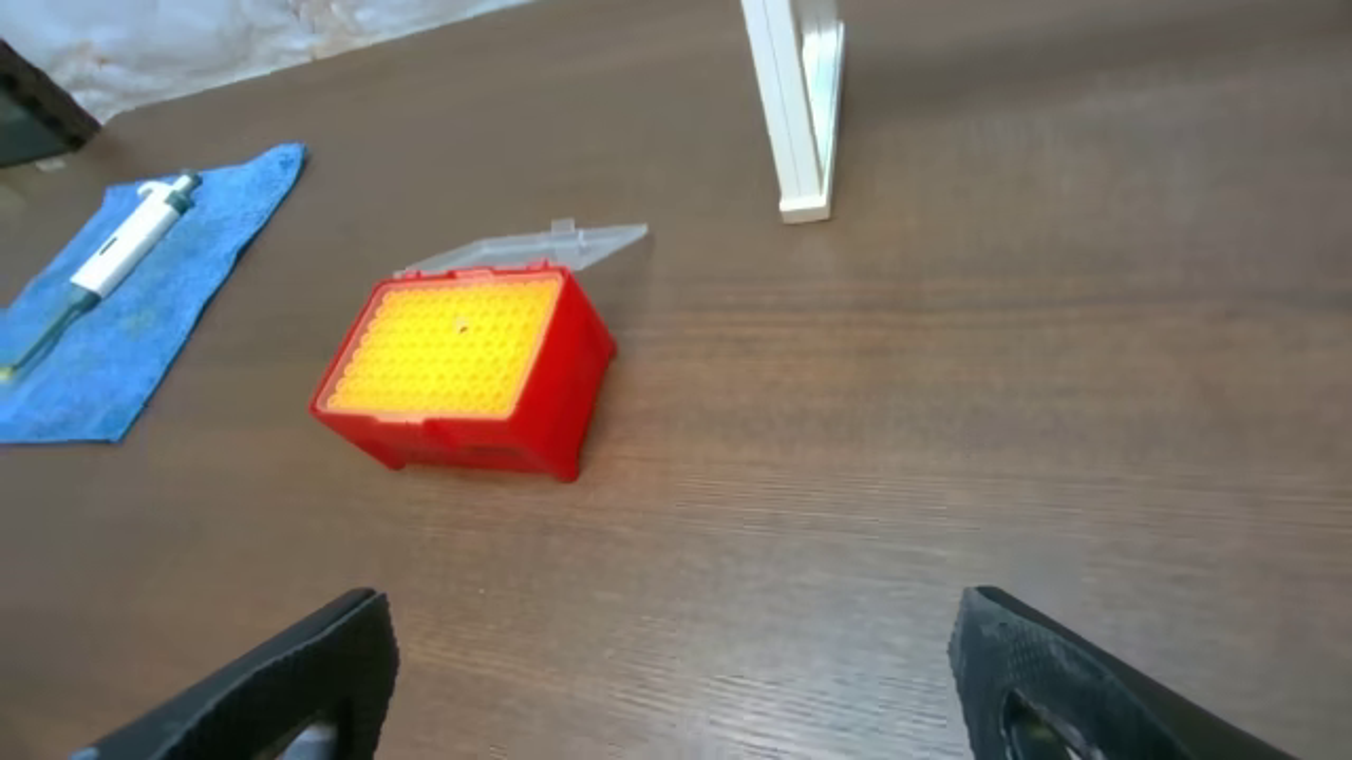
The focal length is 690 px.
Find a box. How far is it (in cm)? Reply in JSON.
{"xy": [467, 376], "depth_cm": 31.2}
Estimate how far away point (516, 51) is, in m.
0.614
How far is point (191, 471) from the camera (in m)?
0.441
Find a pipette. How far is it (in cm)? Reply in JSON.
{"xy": [117, 237], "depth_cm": 63.1}
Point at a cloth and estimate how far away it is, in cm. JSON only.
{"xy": [180, 286], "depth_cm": 58.0}
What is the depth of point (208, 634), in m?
0.359
